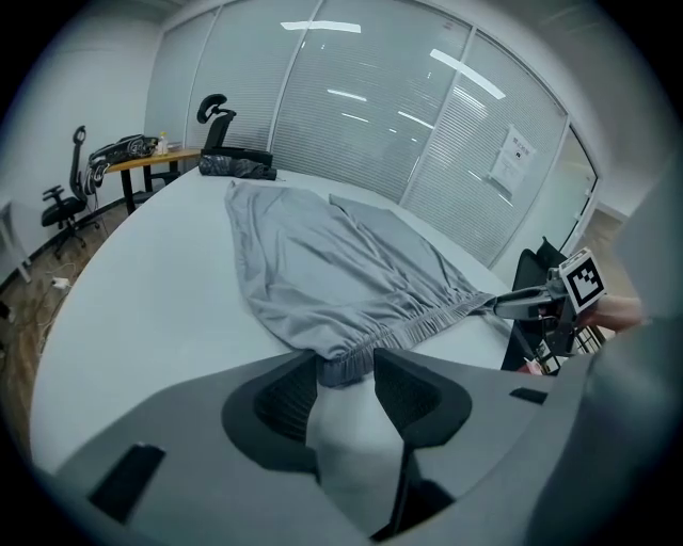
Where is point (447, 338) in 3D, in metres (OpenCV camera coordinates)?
(0.136, 0.087, 0.179)

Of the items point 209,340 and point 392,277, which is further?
point 392,277

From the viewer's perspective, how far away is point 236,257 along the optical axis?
0.16 meters

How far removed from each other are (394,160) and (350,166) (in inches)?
12.02

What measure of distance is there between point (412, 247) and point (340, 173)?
973 millimetres

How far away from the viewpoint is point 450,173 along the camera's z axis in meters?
0.91

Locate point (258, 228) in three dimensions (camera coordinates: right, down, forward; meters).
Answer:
(-0.120, -0.062, 0.212)

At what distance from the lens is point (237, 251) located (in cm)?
16.8

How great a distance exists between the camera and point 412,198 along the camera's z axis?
1.07 metres

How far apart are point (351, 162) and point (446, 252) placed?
3.033ft

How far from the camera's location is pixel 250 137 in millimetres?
928

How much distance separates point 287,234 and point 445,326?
0.25 m

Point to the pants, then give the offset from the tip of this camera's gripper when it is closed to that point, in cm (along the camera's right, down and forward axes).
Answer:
(319, 278), offset (-3.4, -4.5, 6.9)

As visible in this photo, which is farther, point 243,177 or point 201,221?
point 243,177

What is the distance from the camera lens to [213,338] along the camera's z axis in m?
0.10

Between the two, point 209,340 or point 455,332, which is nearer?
point 209,340

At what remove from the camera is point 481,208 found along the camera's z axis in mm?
984

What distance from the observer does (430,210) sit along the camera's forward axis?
1.09m
